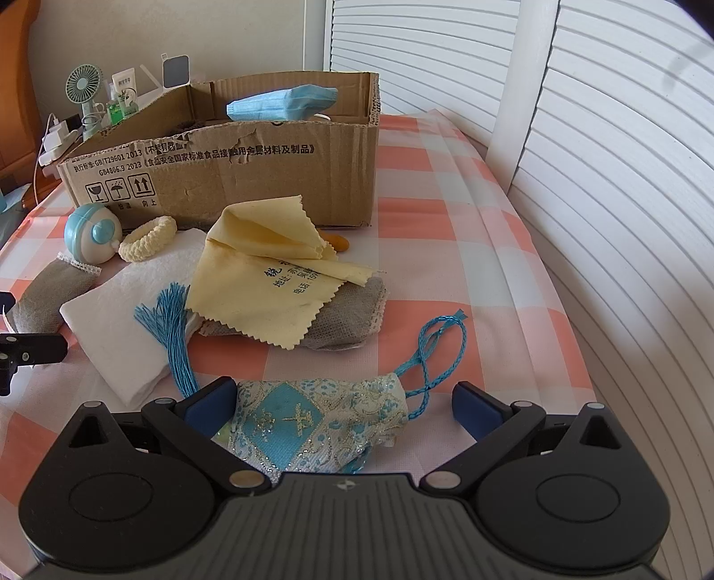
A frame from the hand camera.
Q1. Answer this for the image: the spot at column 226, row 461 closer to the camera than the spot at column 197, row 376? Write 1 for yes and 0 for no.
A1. 1

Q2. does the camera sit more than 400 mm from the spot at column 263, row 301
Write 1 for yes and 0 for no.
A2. 0

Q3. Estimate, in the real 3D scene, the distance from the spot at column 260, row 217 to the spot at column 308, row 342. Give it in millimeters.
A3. 68 mm

